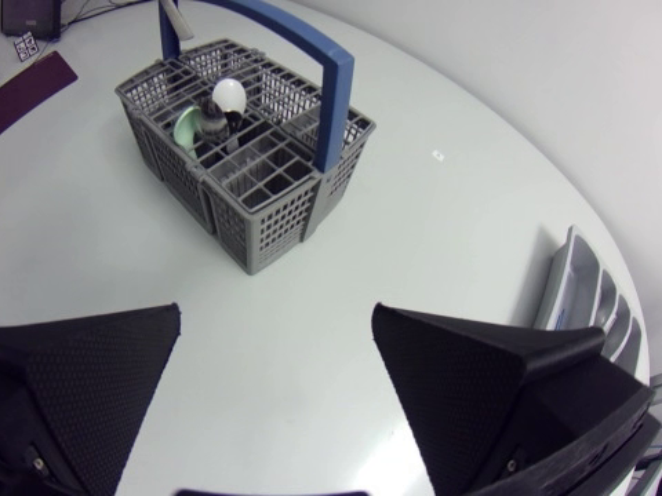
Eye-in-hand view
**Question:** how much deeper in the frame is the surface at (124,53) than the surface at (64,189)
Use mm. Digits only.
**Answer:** 144

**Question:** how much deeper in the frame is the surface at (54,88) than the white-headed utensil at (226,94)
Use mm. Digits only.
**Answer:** 150

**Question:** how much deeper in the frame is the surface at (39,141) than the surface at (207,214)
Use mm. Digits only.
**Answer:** 42

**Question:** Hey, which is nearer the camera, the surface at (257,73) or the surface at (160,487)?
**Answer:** surface at (160,487)

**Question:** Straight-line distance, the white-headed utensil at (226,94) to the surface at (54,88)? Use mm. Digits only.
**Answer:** 493

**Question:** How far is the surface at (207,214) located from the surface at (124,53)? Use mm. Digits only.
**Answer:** 490

